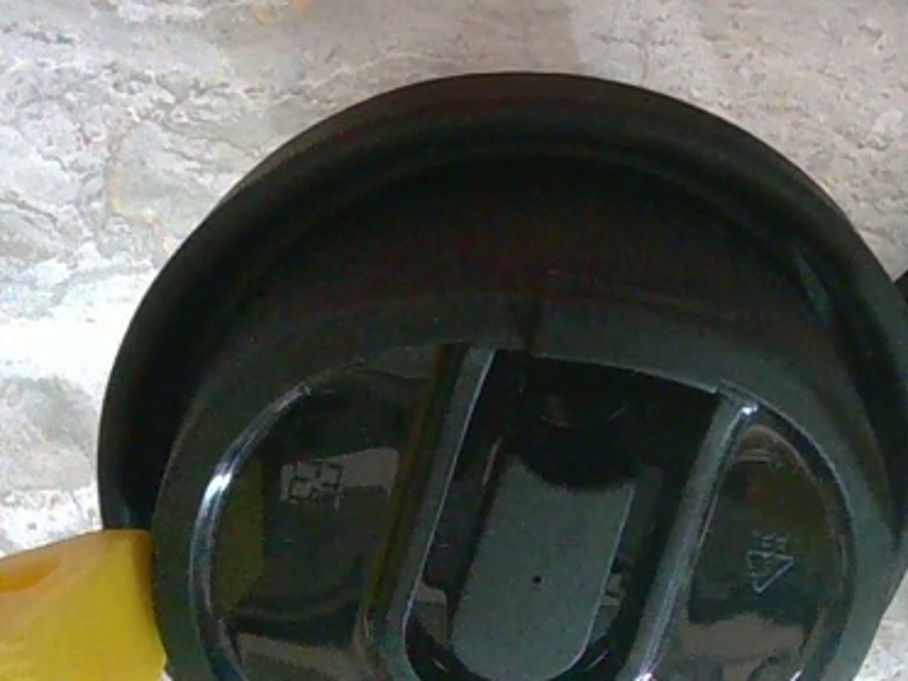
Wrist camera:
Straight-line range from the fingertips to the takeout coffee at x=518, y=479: 0.6 inches.
